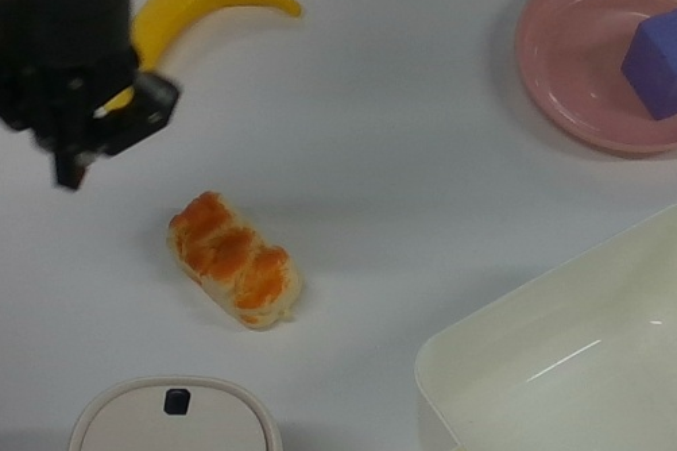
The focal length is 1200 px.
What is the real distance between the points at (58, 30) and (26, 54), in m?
0.03
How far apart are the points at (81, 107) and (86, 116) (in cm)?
1.3
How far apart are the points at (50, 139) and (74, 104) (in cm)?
4.4
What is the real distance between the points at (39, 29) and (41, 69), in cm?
5.7
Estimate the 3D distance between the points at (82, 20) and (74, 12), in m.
0.008
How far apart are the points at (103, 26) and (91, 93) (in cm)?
6.6
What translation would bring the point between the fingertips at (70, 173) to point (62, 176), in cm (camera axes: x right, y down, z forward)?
-0.1, 0.3, -1.4
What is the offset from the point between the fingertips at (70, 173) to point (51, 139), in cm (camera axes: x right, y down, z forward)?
0.0, -1.4, -4.2
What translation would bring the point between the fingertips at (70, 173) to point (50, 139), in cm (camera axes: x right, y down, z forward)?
-0.1, -1.4, -4.2
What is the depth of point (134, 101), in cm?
65.4
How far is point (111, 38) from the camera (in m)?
0.60
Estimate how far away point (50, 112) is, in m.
0.67
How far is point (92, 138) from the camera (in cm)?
68.7
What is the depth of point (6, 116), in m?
0.68
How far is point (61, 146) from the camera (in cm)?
69.3
